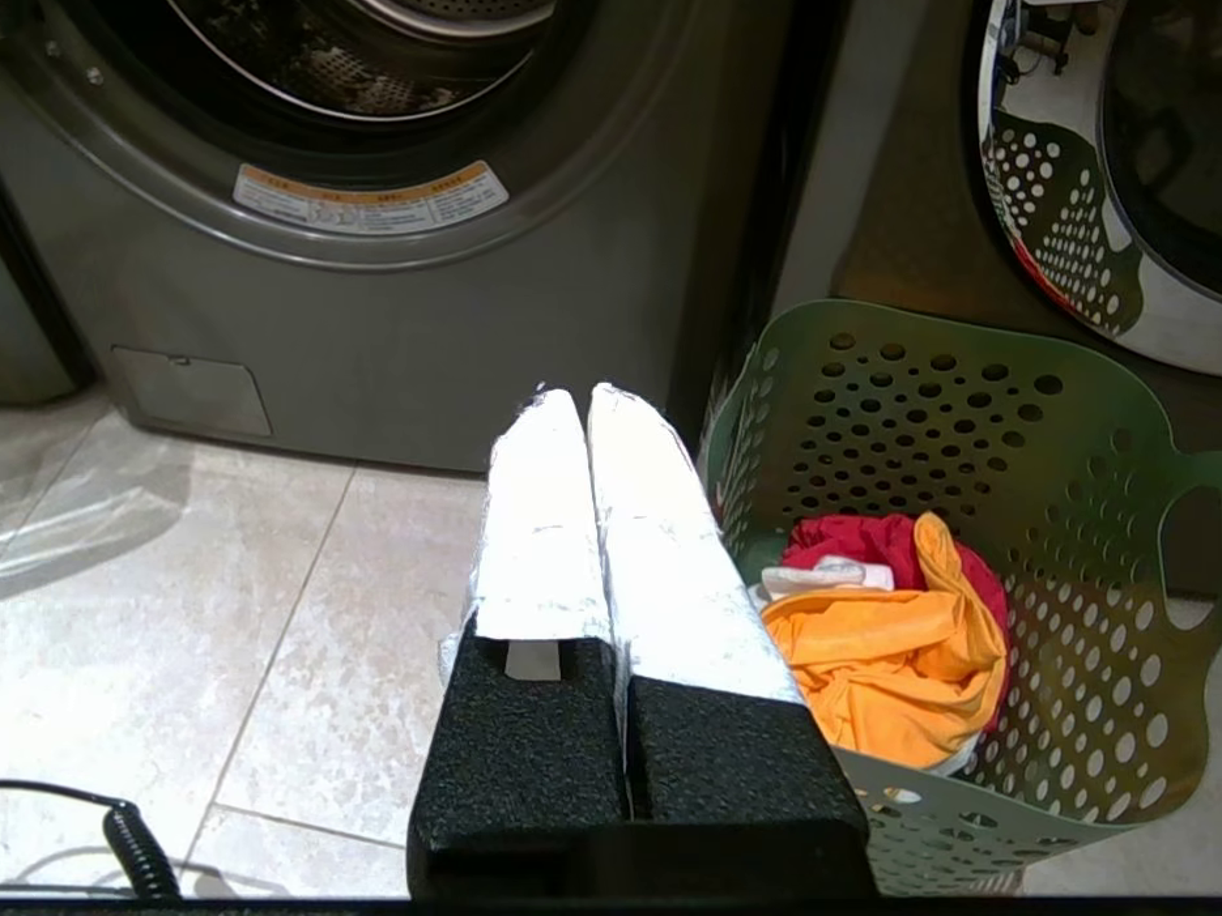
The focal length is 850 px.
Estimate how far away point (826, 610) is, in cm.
68.2
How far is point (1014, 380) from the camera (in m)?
0.677
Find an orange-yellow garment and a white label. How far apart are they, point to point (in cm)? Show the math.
Orange-yellow garment: at (891, 652), depth ≈ 64.8 cm
White label: at (414, 208), depth ≈ 74.7 cm
Gap in the image plane ≈ 52.9 cm
Depth gap = 74.7 - 64.8 = 9.9 cm
Straight-line distance = √(gap in the image plane² + depth gap²) = √(52.9² + 9.9²) = 53.8 cm
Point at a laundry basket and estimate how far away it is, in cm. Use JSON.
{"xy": [897, 410], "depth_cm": 73.7}
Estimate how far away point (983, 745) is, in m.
0.700
